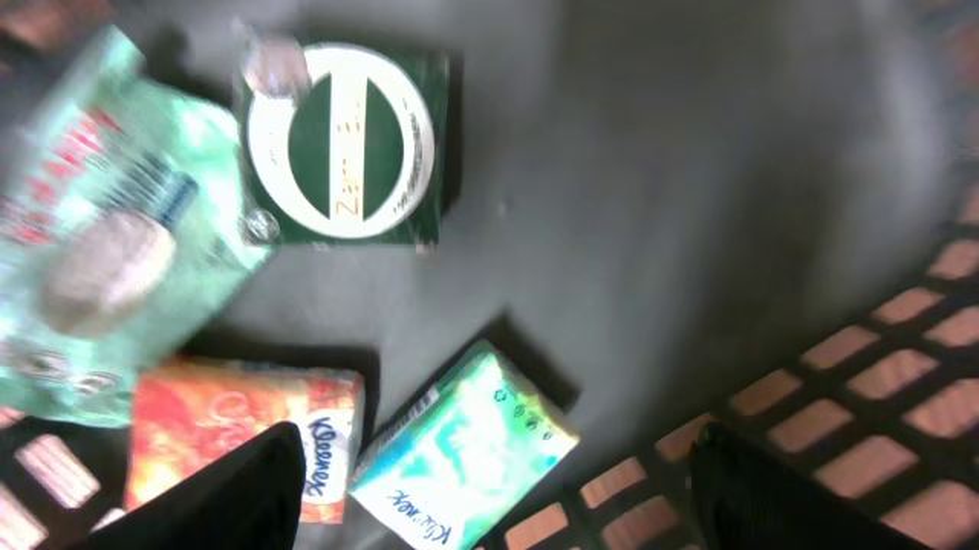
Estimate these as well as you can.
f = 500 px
Drawing a vertical line through the packet at pixel 453,465, how many of the wet-wipe pack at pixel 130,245 and the packet at pixel 453,465 lie strictly to its left in the picture: one or none?
One
If this picture were projected onto a screen, which side would the wet-wipe pack be on for the audience in front: left or right?
Left
